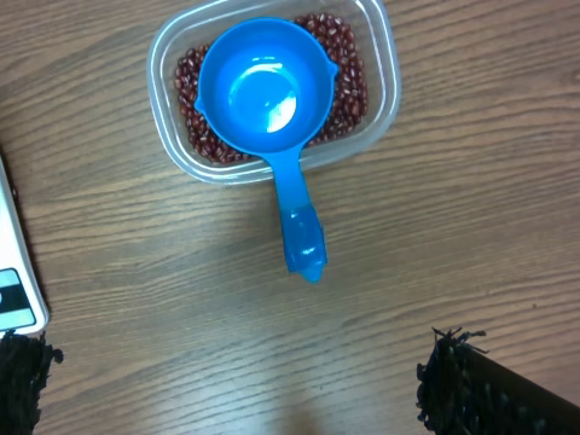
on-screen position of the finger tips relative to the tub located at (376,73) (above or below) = below
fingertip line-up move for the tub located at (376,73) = right 9.0 cm and up 5.0 cm
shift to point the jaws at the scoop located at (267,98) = right 2.0 cm and up 2.9 cm
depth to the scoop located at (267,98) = 29.6 cm
